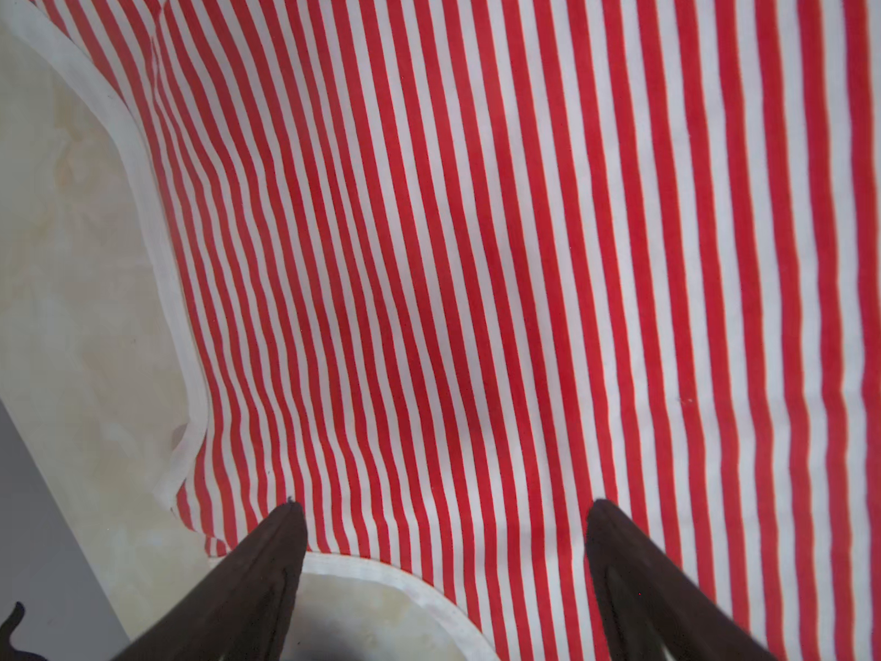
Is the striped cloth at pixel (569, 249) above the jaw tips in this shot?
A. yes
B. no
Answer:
A.
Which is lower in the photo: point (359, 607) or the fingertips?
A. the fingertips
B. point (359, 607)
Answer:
B.
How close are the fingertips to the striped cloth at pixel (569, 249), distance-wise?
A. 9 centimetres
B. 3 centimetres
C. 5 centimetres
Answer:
A.
